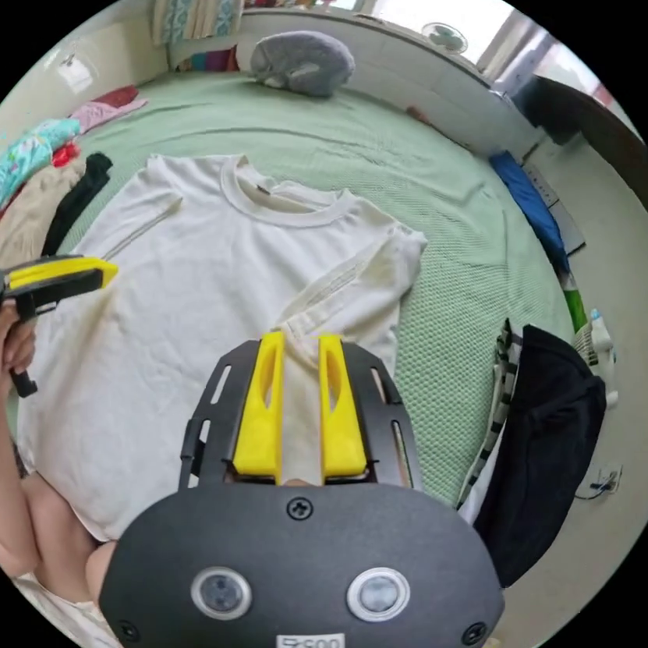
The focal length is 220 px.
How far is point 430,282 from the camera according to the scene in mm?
248

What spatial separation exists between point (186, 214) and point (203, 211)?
0.071 ft

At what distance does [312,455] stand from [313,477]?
20 mm

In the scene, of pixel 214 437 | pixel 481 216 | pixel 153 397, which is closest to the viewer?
pixel 214 437

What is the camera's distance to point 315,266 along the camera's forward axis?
218 millimetres

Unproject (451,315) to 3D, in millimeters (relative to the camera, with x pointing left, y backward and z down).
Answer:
(-151, -236, -13)

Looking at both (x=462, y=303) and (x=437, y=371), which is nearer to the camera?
(x=437, y=371)

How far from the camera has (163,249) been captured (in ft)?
0.626

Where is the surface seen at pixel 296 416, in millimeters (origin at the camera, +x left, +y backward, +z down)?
(21, -163, 74)

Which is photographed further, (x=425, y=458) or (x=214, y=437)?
(x=425, y=458)

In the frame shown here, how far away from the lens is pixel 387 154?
0.398 metres

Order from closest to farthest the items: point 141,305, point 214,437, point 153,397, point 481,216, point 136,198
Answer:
point 214,437 < point 153,397 < point 141,305 < point 136,198 < point 481,216

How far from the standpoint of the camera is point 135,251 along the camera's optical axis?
18.2 centimetres

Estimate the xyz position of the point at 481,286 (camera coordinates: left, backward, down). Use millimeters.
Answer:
(-235, -277, -60)

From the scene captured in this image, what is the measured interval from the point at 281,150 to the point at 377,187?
167 mm

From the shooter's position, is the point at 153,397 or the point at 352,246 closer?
the point at 153,397

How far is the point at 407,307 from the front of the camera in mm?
225

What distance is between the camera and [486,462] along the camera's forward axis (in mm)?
157

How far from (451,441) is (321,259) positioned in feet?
0.772

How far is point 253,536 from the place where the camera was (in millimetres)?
33

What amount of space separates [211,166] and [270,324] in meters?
0.249

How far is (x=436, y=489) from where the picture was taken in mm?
165

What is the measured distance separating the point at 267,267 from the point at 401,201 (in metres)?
0.247
